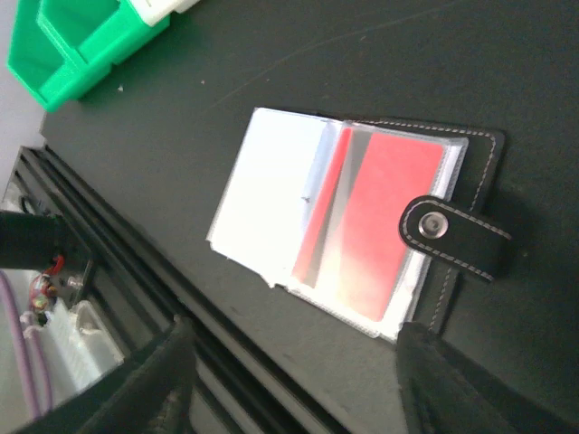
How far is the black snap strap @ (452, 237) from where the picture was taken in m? About 0.134 meters.
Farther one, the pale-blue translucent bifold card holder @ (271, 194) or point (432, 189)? The pale-blue translucent bifold card holder @ (271, 194).
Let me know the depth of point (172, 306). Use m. About 0.274 meters.
